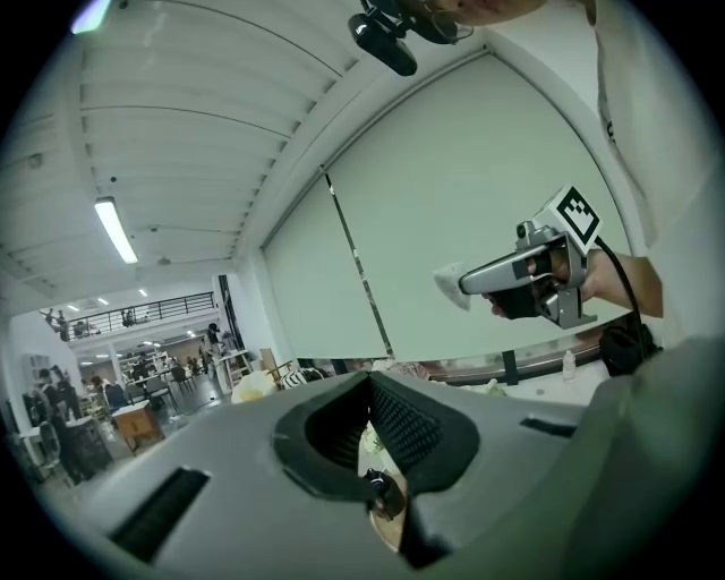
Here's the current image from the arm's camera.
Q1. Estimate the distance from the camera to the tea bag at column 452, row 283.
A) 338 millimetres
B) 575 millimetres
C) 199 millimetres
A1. C

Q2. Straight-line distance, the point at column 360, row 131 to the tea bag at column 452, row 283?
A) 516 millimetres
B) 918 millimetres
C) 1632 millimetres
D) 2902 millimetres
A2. C

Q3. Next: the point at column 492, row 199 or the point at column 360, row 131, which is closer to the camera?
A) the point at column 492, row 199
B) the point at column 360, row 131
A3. A

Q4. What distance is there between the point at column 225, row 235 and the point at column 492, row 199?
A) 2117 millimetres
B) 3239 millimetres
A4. B

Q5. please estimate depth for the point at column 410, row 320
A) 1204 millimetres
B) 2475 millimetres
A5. A

